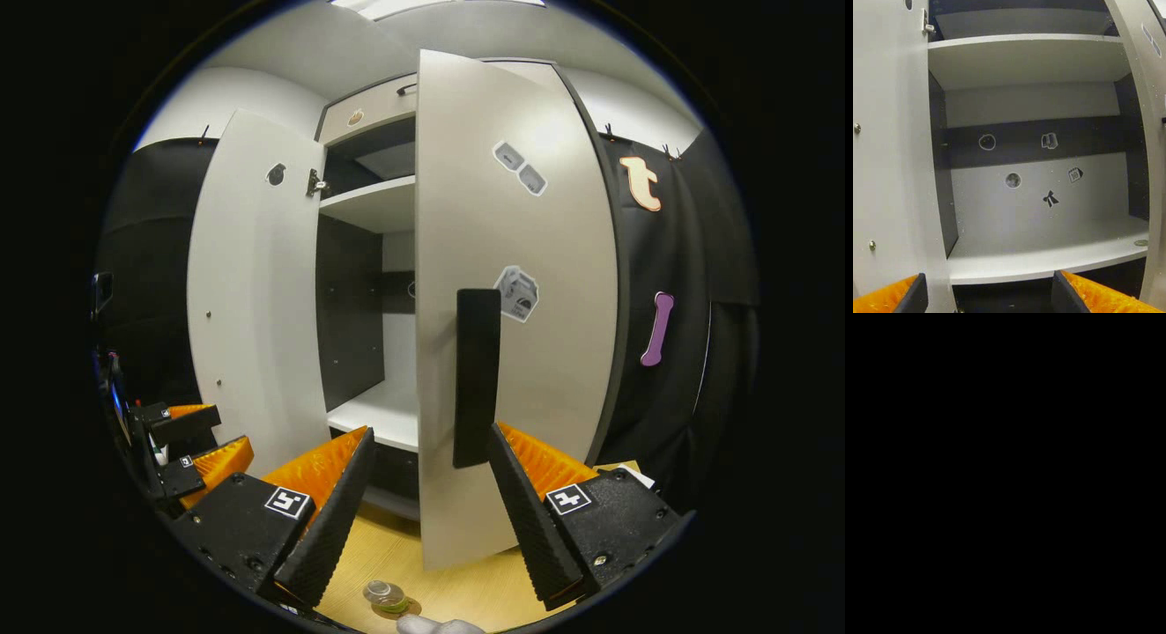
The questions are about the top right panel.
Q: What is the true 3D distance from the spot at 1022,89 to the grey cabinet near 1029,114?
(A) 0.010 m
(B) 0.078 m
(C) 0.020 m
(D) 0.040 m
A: (B) 0.078 m
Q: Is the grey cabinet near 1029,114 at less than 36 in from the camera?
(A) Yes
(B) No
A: (A) Yes
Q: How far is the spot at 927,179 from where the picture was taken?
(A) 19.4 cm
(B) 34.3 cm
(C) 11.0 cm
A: (B) 34.3 cm
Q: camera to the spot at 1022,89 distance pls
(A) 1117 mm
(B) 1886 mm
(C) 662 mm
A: (C) 662 mm
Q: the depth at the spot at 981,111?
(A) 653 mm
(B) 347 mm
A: (A) 653 mm
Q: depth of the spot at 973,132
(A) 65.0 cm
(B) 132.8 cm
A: (A) 65.0 cm
